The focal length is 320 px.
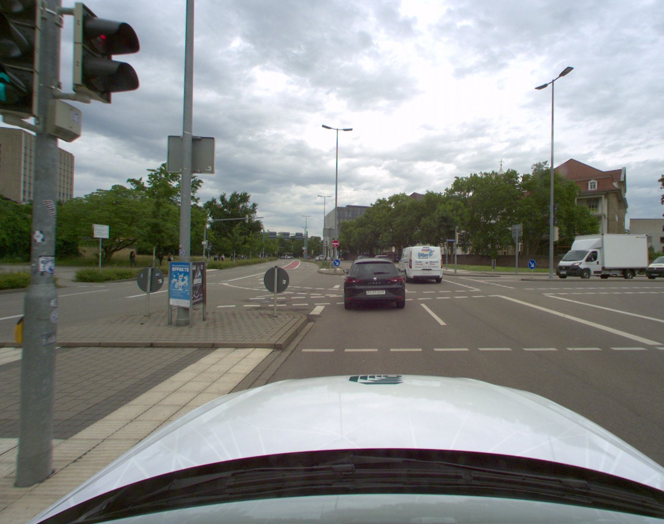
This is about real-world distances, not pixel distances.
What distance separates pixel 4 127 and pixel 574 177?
81.0 m

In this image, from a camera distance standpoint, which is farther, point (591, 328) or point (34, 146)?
point (591, 328)

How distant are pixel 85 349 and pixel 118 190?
123ft

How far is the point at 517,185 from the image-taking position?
192 ft

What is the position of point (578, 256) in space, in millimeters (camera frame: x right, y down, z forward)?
(18356, -350, 21923)

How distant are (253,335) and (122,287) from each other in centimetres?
1573

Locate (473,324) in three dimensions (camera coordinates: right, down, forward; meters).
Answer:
(3.23, 1.38, 6.99)

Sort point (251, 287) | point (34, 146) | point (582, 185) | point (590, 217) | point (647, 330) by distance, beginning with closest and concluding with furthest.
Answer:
point (34, 146) < point (647, 330) < point (251, 287) < point (590, 217) < point (582, 185)

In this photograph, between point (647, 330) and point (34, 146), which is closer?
point (34, 146)

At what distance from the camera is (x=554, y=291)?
508 inches

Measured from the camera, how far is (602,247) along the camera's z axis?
2014 cm

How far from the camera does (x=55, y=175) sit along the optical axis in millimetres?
2479

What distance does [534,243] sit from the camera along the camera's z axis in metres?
56.8

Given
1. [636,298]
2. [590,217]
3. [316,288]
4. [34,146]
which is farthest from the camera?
[590,217]

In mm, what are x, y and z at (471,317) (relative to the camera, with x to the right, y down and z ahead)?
(3478, 1362, 7668)

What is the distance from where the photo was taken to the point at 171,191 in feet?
158

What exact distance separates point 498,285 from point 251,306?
467 inches

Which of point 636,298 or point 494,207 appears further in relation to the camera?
point 494,207

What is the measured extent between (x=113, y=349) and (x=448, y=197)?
6594cm

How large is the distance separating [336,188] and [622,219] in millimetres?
72117

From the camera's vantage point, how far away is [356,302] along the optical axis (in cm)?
821

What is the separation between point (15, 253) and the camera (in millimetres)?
35094

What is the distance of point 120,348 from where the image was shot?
5.75 meters
